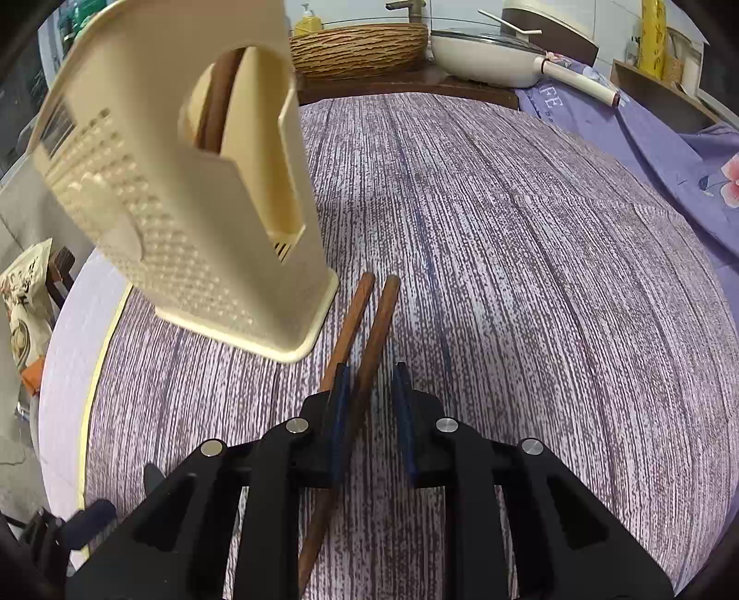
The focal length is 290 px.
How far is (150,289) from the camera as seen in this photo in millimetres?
125

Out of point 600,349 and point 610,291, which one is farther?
point 610,291

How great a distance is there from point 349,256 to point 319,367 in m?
0.074

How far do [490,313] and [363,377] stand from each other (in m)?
0.075

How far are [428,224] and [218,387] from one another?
167 mm

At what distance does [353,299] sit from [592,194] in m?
0.257

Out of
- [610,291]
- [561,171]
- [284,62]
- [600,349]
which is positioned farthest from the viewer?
[561,171]

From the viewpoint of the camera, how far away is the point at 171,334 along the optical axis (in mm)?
156

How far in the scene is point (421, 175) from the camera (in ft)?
0.748

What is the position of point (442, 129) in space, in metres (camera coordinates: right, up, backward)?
(0.087, 0.199, -0.287)

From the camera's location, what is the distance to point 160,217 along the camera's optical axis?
2.51 inches

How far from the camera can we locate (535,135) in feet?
0.929

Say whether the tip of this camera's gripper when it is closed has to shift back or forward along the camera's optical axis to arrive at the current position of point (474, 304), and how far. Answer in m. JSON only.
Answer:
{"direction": "forward", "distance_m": 0.020}

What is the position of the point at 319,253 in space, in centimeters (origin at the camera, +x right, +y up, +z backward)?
(-2.4, 2.2, -13.8)

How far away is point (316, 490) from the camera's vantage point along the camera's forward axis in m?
0.102

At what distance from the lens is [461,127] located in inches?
11.56

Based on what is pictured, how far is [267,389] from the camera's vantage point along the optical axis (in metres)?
0.131

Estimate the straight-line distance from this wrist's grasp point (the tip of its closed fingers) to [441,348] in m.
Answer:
0.038

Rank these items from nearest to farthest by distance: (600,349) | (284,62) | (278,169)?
(284,62)
(278,169)
(600,349)

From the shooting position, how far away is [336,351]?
5.35 inches

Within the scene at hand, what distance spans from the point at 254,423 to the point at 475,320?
125mm

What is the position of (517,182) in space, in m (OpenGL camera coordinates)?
(0.134, 0.105, -0.217)

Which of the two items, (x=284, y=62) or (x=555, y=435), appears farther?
(x=555, y=435)

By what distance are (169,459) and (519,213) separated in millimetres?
287

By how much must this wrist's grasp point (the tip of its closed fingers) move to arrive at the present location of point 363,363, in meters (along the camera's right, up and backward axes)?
(-0.004, 0.005, -0.005)

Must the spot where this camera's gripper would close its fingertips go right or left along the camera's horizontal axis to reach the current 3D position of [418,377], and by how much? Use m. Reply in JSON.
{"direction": "right", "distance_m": 0.022}

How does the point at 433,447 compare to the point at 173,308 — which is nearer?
the point at 433,447
